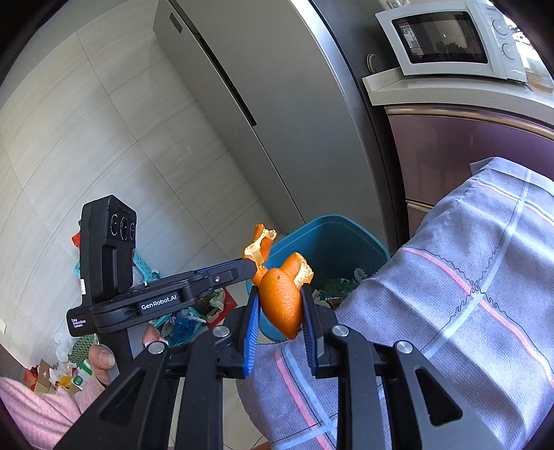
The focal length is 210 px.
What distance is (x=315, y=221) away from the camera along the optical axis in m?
0.374

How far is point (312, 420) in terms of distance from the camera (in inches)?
4.41

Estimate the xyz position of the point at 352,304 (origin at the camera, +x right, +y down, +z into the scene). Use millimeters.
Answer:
(63, 55, 169)

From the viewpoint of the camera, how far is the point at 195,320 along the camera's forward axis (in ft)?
3.771

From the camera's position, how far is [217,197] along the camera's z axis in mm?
1224

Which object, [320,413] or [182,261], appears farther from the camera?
[182,261]

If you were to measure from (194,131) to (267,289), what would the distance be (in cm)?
121.8

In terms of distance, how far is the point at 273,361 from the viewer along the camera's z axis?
16.5 cm

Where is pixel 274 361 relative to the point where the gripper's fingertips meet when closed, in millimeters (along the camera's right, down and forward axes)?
(-5, 70, 35)

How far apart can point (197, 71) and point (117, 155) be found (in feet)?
1.967

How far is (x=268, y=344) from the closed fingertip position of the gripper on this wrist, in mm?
116

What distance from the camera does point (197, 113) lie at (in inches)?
39.45

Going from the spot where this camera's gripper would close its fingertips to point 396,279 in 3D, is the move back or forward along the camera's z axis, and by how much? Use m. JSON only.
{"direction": "forward", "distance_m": 0.032}

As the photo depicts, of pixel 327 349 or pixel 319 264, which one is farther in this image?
pixel 319 264

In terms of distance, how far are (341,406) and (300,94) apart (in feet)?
2.155

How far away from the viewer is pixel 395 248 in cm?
75.7

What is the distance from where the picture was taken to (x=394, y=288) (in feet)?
0.512

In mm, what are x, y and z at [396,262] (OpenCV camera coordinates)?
(110, 21, 176)

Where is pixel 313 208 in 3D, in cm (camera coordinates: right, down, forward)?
(15.7, -14.3, 94.2)

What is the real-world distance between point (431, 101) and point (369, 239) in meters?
0.391

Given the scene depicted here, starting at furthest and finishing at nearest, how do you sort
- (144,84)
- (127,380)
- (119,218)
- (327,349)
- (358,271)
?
(144,84)
(358,271)
(119,218)
(327,349)
(127,380)

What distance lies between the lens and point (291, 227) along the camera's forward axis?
131.5 cm

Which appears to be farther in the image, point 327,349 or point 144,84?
point 144,84

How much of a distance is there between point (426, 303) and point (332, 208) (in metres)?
0.724

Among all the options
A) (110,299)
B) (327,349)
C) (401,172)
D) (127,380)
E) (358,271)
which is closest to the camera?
(127,380)

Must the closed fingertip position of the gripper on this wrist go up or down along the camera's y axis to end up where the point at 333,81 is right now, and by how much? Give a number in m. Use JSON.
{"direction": "up", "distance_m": 0.422}

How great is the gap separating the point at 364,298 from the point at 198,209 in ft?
3.846
